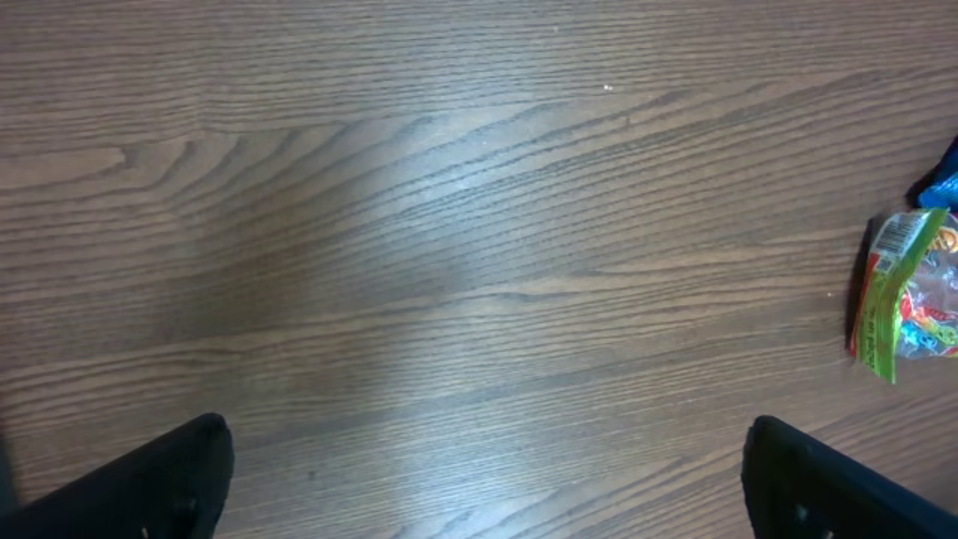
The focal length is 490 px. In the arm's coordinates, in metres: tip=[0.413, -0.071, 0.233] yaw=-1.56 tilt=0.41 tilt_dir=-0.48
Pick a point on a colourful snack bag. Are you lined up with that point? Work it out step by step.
Colourful snack bag: pixel (906, 322)
Going straight down, the gripper lands at: (408, 285)
Gap right in the picture ≈ 0.391 m
Gap up in the picture ≈ -0.032 m
Picture right, in the arm's axes = (cos(yaw), sin(yaw)) = (cos(-1.56), sin(-1.56)) = (0.011, -1.000)
Picture up, in the arm's axes = (-sin(yaw), cos(yaw)) = (1.000, 0.011)
Move = gap right * picture right + gap up * picture up = 0.391 * (0.011, -1.000) + (-0.032) * (1.000, 0.011) = (-0.028, -0.391) m
Goal = tip + move = (0.413, -0.071) + (-0.028, -0.391) = (0.385, -0.462) m
Distance to move = sqrt((-0.028)^2 + (-0.391)^2) = 0.392 m
Lined up (within 0.02 m)? 0.392 >= 0.02, so no
